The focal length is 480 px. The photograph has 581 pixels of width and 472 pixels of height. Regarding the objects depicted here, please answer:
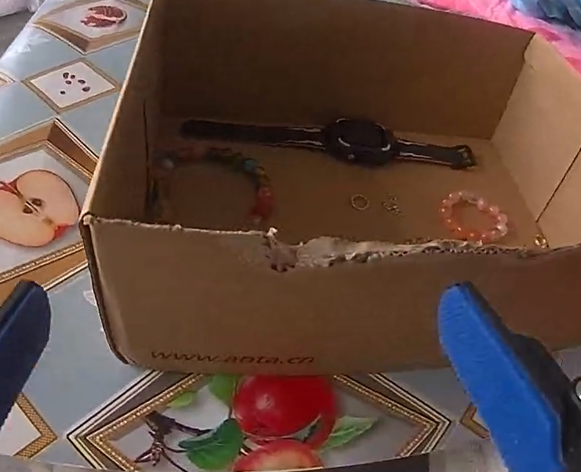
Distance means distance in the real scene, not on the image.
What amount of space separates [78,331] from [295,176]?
179 millimetres

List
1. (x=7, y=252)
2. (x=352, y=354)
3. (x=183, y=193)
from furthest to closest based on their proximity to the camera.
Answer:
(x=183, y=193) → (x=7, y=252) → (x=352, y=354)

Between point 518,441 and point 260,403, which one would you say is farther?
point 260,403

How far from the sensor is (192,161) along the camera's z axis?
327mm

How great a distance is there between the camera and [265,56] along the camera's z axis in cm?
32.9

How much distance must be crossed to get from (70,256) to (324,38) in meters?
0.226

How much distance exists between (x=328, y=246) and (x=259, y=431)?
4.46 inches

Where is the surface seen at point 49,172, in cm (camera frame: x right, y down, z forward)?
(-16.5, -3.9, 29.9)

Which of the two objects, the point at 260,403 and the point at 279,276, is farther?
the point at 260,403

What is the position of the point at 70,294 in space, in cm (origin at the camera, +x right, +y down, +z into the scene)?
(-12.0, 3.6, 24.6)

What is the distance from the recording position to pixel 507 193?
0.362 meters

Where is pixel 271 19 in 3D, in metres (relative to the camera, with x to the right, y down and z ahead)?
(-0.011, -0.148, 0.308)

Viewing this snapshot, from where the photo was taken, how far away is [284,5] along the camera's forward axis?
30.2 cm

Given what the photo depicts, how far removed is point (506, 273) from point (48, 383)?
8.41 inches

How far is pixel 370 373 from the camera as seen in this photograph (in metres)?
0.246

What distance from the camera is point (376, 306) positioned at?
18.7 centimetres

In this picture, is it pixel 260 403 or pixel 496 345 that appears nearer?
pixel 496 345

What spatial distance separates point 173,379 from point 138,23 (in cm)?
39.0

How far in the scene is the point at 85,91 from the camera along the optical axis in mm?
363

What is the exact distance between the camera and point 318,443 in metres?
0.220

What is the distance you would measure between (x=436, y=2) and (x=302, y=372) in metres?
0.730

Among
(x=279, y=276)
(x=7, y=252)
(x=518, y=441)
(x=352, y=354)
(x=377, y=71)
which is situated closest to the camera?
(x=518, y=441)

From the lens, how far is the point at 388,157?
354mm
